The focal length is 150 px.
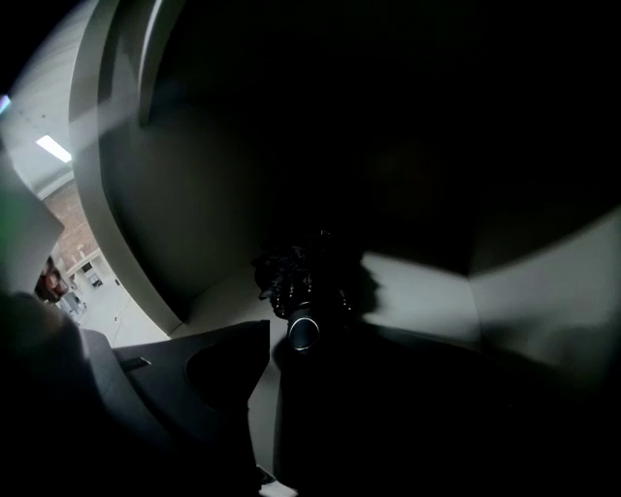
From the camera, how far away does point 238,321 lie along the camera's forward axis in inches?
5.09

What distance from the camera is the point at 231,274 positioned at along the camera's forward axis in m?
0.18

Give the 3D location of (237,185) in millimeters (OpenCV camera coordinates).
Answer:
(-89, -76, 161)

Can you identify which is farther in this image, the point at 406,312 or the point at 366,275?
the point at 366,275

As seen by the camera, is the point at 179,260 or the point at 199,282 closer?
the point at 179,260

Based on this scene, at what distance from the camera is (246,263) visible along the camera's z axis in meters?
0.20

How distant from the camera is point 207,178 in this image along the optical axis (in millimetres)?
128

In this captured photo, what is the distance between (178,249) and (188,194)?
0.06 meters

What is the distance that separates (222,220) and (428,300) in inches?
10.25

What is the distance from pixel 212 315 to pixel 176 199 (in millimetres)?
124

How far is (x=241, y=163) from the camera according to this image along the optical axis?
6.17 inches

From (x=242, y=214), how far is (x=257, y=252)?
6.4 cm

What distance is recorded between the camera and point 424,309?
0.428 feet

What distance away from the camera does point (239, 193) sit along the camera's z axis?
0.17 m

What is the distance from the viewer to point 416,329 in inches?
4.45

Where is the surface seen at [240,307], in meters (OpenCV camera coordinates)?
(-0.075, 0.064, 0.143)

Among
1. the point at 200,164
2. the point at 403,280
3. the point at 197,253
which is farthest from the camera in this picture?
the point at 403,280
